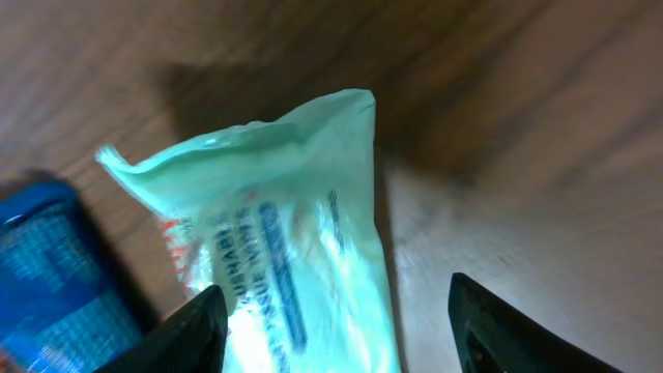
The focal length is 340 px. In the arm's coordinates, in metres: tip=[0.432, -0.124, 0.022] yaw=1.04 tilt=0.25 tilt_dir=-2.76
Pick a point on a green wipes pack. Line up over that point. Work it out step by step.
Green wipes pack: pixel (256, 191)
Spot straight below the gripper: (339, 273)
Error right in the picture: about -0.026 m
Error up in the picture: about 0.029 m
Picture right, in the arm's axes = (cos(yaw), sin(yaw)) = (cos(1.04), sin(1.04)) = (0.506, 0.862)
Picture up, in the arm's axes = (-sin(yaw), cos(yaw)) = (-0.862, 0.506)
Move = error right * picture right + error up * picture up = -0.026 * (0.506, 0.862) + 0.029 * (-0.862, 0.506) = (-0.038, -0.008) m
Goal = tip + move = (0.432, -0.124) + (-0.038, -0.008) = (0.394, -0.132) m
Distance to move = sqrt((-0.038)^2 + (-0.008)^2) = 0.039 m
Lined up already (within 0.02 m)? 0.039 >= 0.02, so no
